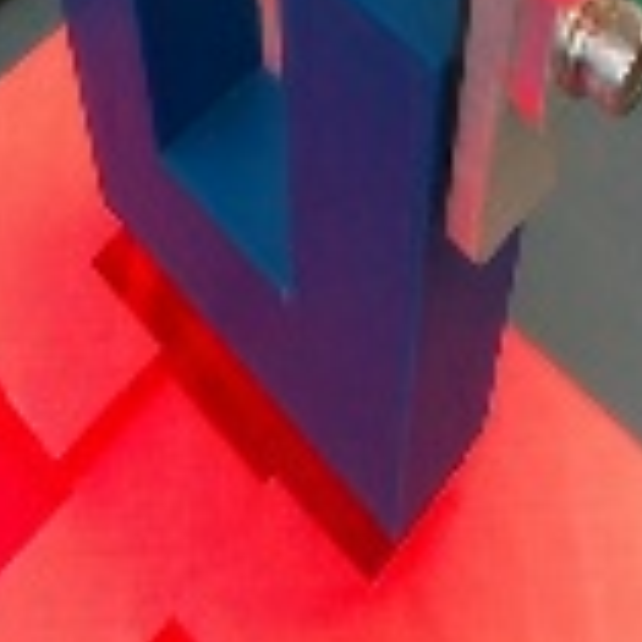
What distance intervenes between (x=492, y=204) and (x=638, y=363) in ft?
0.62

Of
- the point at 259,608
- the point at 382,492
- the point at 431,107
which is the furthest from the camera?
the point at 259,608

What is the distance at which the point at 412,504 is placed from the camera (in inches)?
7.61

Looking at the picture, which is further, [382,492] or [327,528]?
[327,528]

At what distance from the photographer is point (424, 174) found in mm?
132

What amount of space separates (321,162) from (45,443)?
0.12 metres

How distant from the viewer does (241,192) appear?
197 millimetres

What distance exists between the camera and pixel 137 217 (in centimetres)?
22.6

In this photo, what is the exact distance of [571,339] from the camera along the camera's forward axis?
1.010ft

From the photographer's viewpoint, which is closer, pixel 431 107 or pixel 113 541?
pixel 431 107

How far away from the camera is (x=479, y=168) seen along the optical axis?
4.97 inches

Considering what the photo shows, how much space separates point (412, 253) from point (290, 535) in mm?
93

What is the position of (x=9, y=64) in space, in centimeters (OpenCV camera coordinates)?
(-12.2, -7.6, 37.7)

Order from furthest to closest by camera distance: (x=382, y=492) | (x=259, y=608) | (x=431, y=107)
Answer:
(x=259, y=608) → (x=382, y=492) → (x=431, y=107)

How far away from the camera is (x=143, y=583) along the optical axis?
22.9 cm

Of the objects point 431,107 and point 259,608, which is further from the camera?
point 259,608

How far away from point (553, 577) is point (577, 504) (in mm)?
16

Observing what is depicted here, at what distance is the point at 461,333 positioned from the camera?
16.8cm

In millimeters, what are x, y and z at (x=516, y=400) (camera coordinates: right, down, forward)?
(48, 15, 236)

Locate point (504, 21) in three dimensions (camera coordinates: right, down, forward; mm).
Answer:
(21, -26, 111)

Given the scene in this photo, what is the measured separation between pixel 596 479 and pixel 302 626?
7.4 centimetres

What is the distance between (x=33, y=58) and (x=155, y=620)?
0.14 m

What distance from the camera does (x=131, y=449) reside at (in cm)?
24.5
